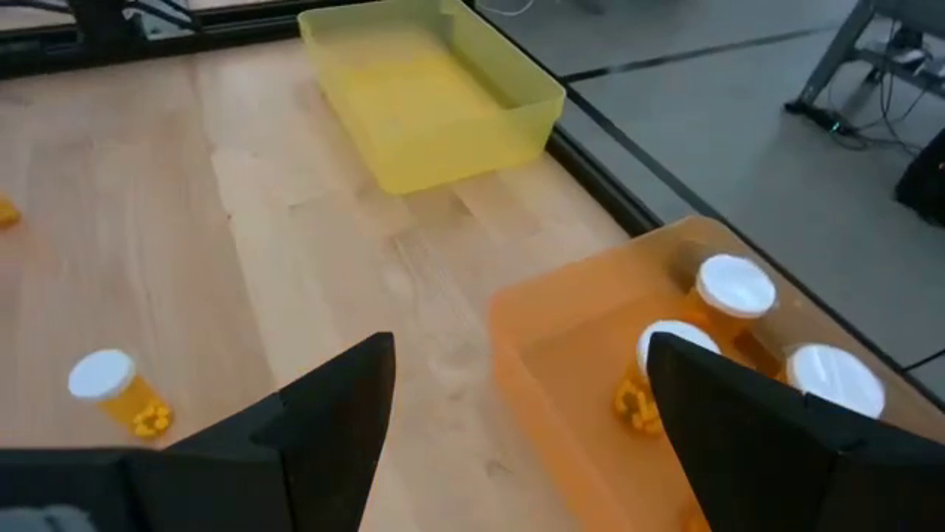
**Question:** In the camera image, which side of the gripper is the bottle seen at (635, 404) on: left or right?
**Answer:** Right.

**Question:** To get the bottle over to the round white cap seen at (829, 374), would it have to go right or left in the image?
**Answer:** Right.

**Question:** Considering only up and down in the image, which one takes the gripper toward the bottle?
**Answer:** Down.

